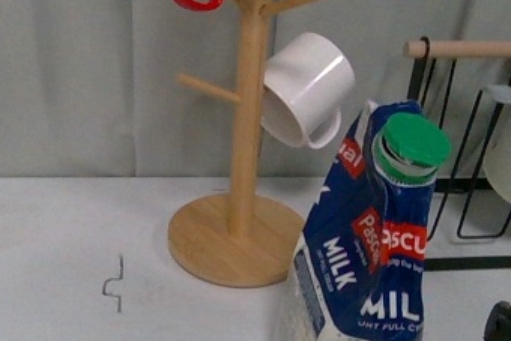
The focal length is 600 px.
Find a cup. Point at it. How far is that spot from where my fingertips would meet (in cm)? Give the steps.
Where the fingertips would meet: at (227, 307), depth: about 10.2 cm
Cup: at (310, 77), depth: about 46.5 cm
Forward = object depth - fingertip depth = 46.5 - 10.2 = 36.3 cm
Right of the fingertips: about 9.6 cm
Down from the fingertips: about -10.2 cm
Distance = sqrt(forward^2 + right^2 + down^2) = sqrt(36.3^2 + 9.6^2 + (-10.2)^2) = 38.9 cm
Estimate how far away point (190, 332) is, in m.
0.452
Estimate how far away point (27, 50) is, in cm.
53.0
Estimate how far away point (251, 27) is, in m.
0.427
